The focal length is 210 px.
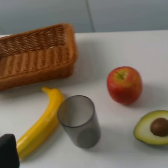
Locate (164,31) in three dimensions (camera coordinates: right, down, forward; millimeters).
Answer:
(244, -159, 643)

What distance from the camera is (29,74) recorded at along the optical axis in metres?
0.540

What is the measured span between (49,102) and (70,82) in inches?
4.07

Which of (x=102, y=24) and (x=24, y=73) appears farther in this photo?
(x=102, y=24)

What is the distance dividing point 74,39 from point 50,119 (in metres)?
0.249

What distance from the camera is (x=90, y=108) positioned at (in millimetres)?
403

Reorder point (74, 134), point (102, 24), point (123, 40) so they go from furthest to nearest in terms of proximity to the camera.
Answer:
point (102, 24), point (123, 40), point (74, 134)

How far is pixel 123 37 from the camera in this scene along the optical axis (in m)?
0.665

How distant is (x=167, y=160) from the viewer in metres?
0.388

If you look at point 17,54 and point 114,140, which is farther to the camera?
point 17,54

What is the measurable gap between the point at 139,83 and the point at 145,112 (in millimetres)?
68

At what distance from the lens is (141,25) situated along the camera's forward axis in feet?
2.526

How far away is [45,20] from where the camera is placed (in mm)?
859

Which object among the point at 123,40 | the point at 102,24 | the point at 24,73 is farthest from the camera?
the point at 102,24

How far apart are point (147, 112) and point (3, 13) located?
0.722m

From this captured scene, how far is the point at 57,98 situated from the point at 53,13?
1.486 ft

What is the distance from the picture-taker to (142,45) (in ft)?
2.029

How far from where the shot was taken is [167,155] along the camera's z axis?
1.292ft

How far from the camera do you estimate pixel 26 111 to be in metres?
0.540

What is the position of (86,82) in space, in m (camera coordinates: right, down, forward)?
(0.006, -0.003, 0.564)

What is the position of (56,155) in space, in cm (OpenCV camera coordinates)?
(-5.5, 14.7, 44.2)

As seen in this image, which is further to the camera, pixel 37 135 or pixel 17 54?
pixel 17 54
